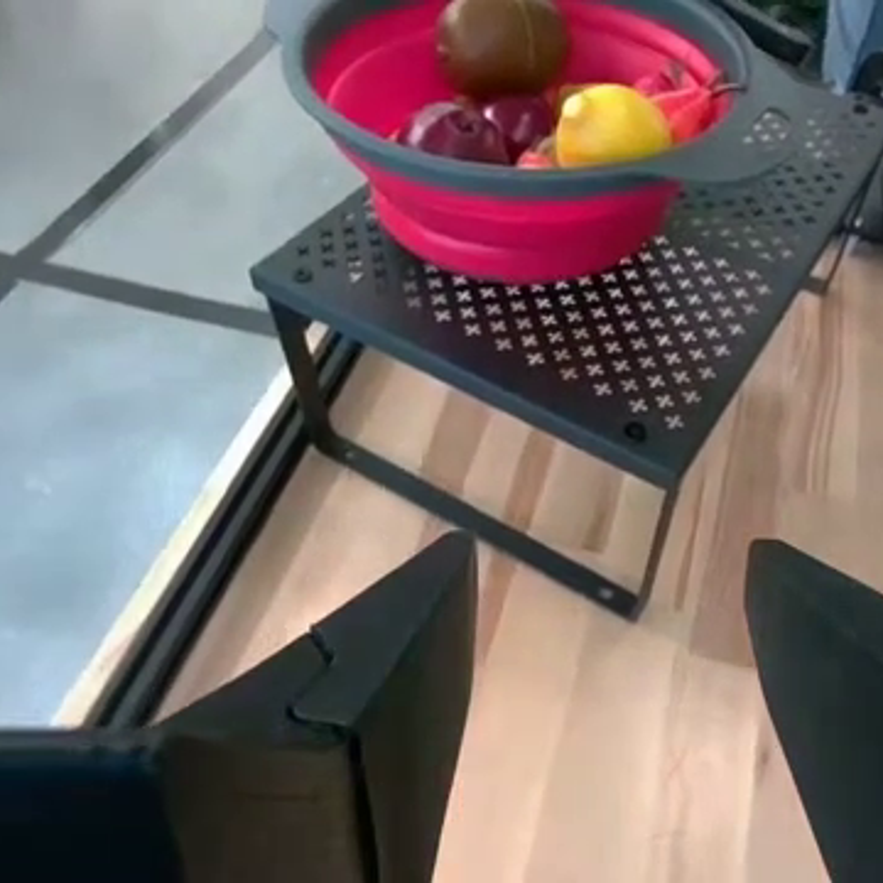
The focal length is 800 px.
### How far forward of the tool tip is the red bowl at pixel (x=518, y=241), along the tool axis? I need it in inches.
9.4

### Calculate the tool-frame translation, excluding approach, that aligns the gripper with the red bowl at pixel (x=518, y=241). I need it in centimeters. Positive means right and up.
-2.3, 2.4

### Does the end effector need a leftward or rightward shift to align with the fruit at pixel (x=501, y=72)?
left

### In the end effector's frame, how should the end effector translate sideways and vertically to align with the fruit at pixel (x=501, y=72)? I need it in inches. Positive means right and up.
-1.3, 3.7

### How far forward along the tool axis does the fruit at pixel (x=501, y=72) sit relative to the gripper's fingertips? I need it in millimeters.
313

